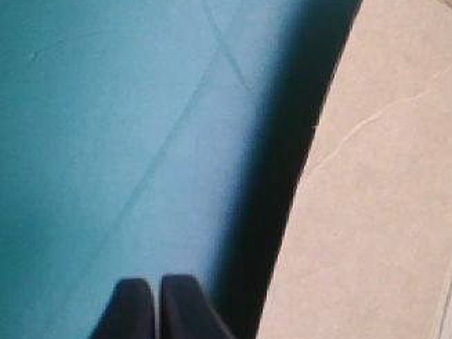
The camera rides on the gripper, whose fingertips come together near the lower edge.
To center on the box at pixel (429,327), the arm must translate right.
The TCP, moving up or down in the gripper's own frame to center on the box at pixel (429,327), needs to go 0.11 m down.
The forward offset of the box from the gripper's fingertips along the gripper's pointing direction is 0.15 m.
